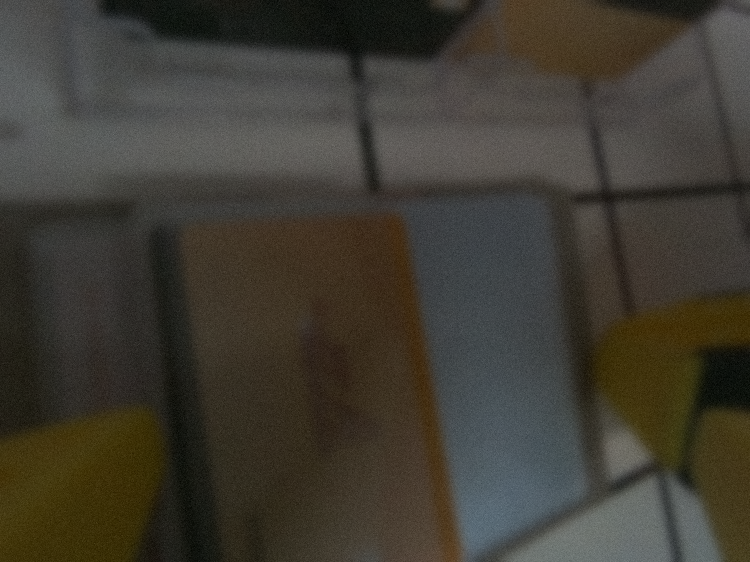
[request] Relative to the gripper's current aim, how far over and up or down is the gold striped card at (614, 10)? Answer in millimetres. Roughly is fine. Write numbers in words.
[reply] Fifty-eight millimetres to the right, sixty-two millimetres up
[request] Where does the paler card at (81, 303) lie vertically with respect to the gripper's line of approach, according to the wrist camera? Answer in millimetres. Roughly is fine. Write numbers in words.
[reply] Twelve millimetres up
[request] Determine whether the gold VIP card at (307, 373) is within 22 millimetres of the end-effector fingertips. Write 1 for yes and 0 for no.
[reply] 0
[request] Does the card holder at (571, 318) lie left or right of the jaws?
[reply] Right
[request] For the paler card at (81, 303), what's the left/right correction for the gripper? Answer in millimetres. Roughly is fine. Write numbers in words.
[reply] Seventy millimetres to the left
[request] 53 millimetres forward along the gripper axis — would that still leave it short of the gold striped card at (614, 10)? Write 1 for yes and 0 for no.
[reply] 1
